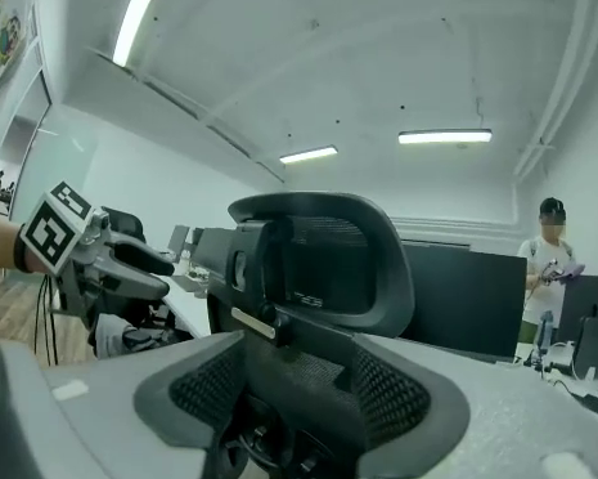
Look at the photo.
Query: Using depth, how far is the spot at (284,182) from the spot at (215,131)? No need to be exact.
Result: approx. 203 centimeters
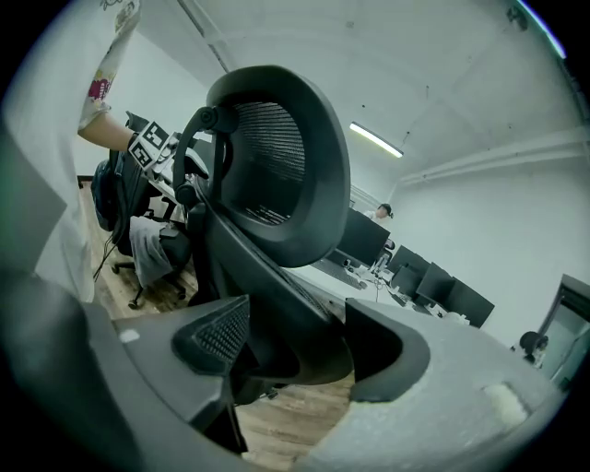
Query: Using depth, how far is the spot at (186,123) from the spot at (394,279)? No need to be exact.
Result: approx. 419 centimeters
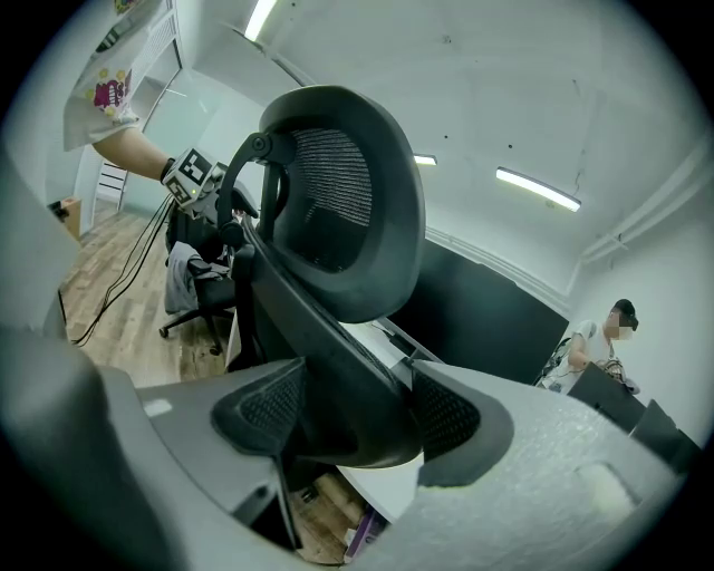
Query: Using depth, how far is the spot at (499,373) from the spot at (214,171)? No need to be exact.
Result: approx. 81 centimeters
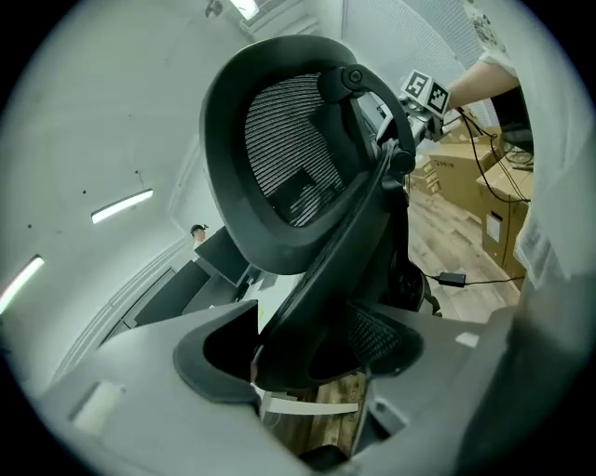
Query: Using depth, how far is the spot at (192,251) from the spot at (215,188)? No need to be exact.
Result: approx. 387 centimeters
